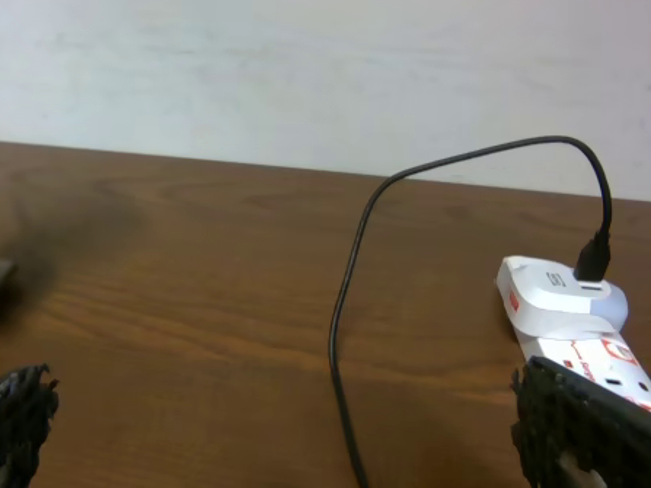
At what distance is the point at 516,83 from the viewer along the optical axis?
563mm

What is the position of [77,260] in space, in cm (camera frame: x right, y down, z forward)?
(-23.2, 1.5, 41.9)

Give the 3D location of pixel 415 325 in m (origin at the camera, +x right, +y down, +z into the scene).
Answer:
(0.069, 0.064, 0.381)

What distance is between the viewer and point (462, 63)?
1.822 ft

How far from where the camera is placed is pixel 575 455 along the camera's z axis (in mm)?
77

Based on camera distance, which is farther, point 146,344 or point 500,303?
point 500,303

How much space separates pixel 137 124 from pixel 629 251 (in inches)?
23.28

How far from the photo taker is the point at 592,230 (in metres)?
0.534

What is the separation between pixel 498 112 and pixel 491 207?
114 mm

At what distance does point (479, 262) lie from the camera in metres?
0.465

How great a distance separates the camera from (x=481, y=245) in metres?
0.494

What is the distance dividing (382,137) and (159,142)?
0.299 m

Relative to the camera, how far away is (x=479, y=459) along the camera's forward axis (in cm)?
28.6

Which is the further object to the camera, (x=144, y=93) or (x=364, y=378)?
(x=144, y=93)

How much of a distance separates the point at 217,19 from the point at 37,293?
369 mm

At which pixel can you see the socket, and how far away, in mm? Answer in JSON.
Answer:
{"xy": [567, 303], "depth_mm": 331}

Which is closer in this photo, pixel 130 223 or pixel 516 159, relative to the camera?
pixel 130 223

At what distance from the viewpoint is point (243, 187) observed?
1.881 feet
